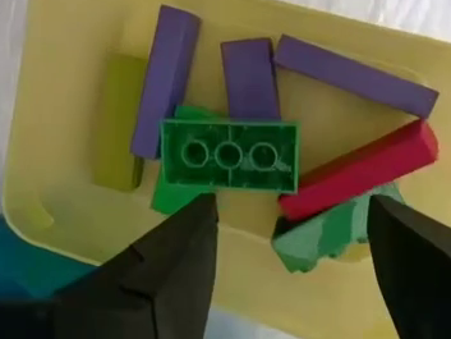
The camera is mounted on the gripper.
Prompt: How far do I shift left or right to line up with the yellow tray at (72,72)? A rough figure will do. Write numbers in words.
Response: one hundred four millimetres to the left

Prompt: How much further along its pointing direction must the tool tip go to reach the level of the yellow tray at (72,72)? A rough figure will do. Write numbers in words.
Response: one hundred twenty-one millimetres

